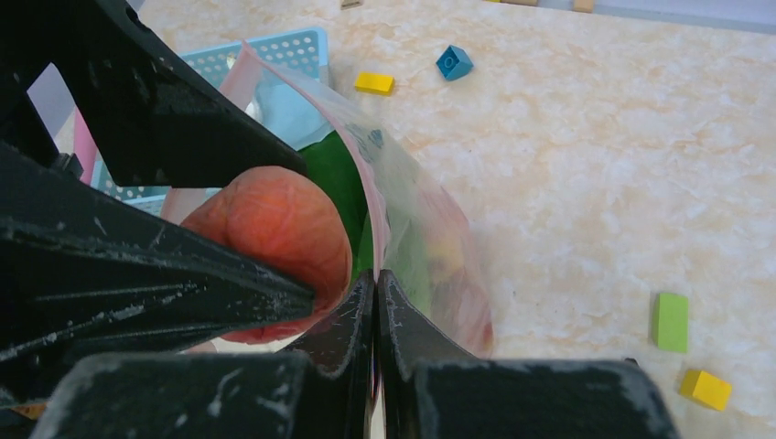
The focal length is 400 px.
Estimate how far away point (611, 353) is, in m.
0.392
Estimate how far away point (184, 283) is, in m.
0.097
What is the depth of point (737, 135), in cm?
44.4
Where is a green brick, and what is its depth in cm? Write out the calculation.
Pixel: (672, 304)
Edge pixels: (669, 350), (671, 293)
Size in pixels = √((671 - 669)² + (350 - 293)²) = 57 px
True size ≈ 5.4 cm
Distance = focal length · true size / size in pixels = 400 · 5.4 / 57 = 37.9 cm
